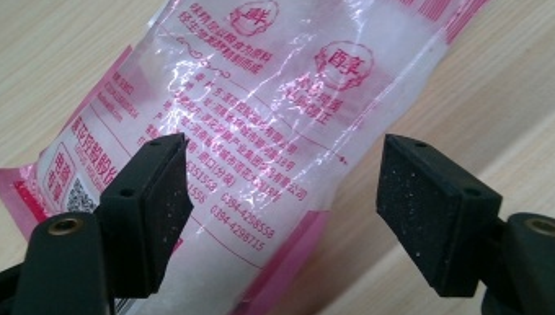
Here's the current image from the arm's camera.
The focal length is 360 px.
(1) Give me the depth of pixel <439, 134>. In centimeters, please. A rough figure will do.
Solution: about 15cm
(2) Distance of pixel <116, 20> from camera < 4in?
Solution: no
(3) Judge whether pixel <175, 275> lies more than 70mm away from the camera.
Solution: yes
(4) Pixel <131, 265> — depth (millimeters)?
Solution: about 73mm
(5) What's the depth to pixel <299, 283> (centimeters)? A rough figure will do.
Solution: about 14cm
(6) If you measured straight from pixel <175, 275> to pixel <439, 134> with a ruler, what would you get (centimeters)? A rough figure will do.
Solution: about 12cm
